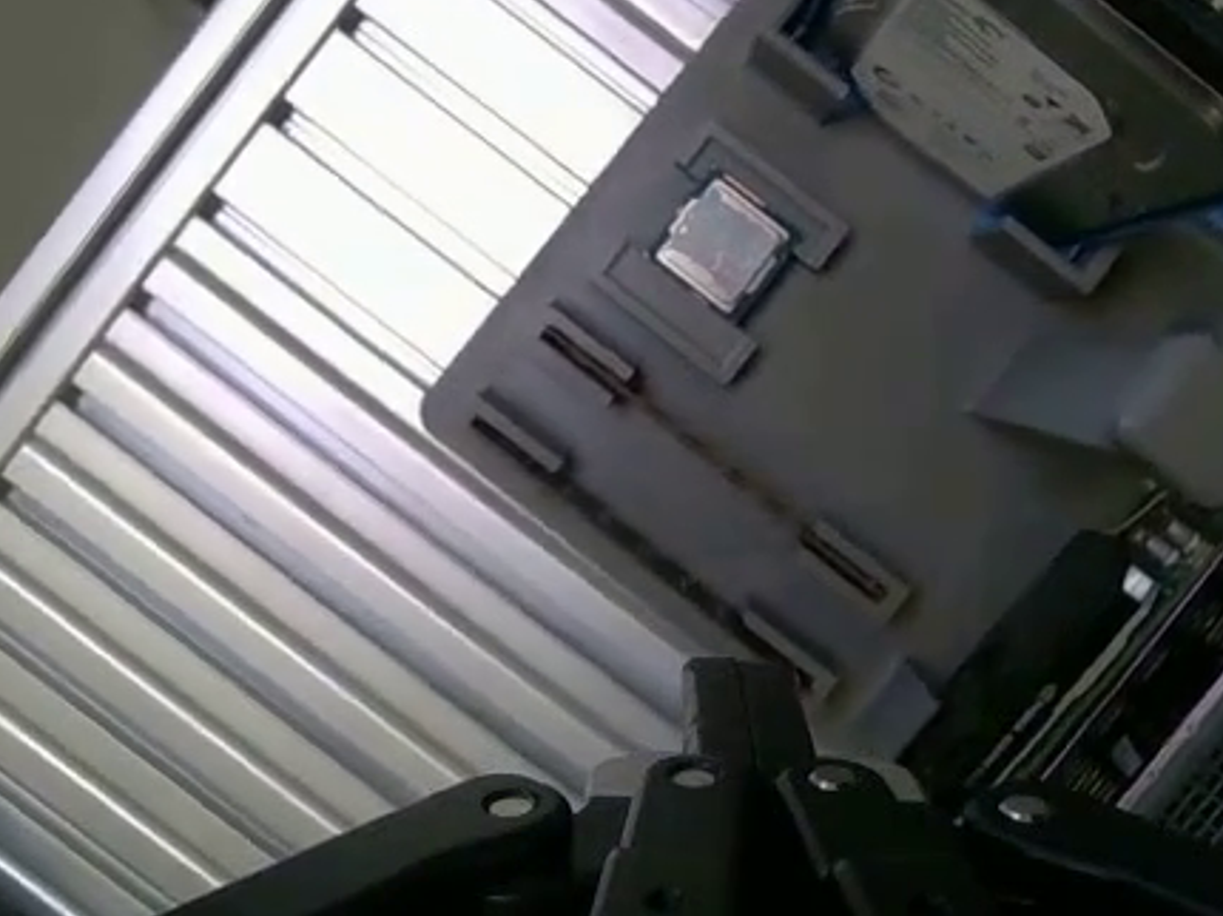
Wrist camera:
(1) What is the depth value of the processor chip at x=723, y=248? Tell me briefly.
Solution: The processor chip at x=723, y=248 appears at a camera distance of 35.4 cm.
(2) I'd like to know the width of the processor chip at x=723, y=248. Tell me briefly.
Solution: The processor chip at x=723, y=248 is approximately 3.5 cm in width.
